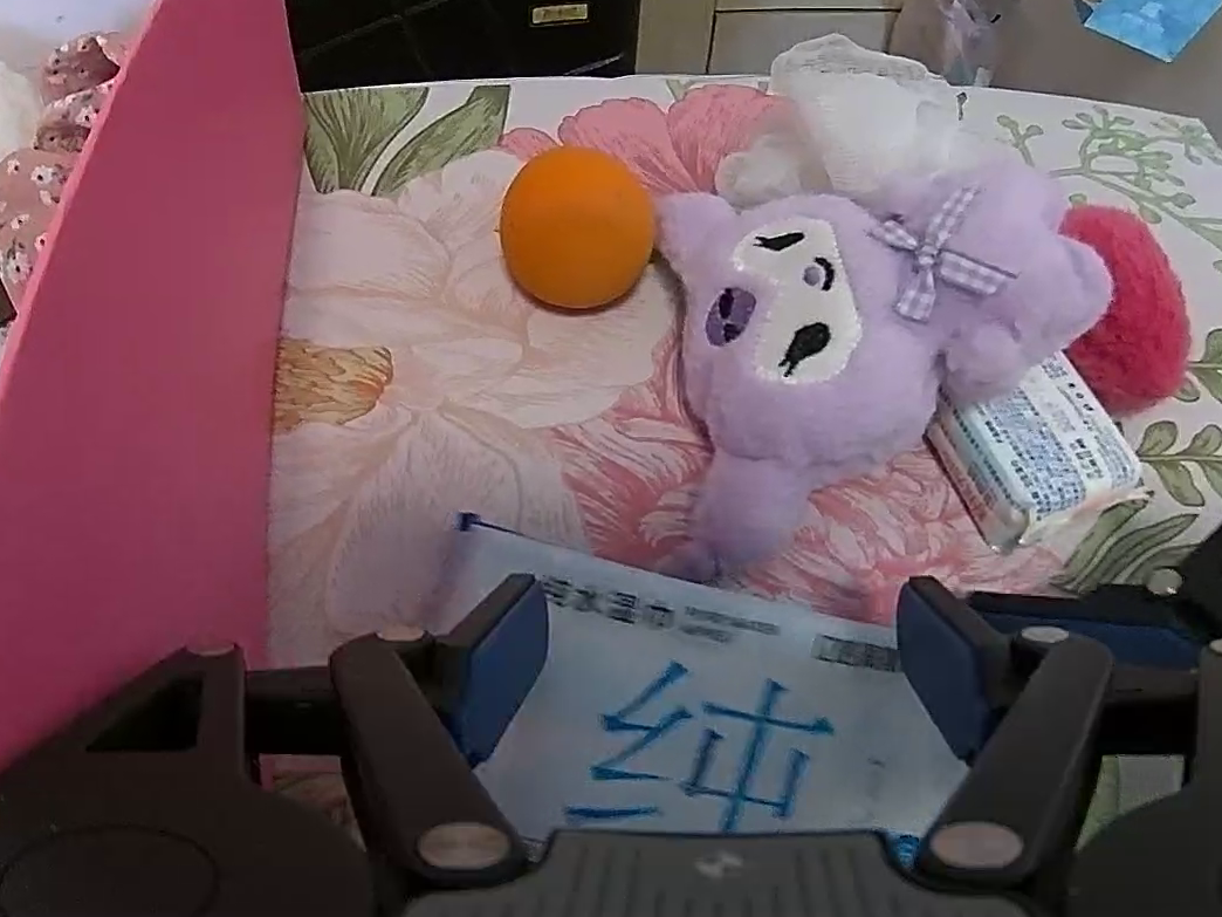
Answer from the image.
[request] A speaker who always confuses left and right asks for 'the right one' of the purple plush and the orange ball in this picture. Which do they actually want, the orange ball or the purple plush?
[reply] the orange ball
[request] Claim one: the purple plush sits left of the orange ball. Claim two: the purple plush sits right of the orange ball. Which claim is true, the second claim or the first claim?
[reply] the second claim
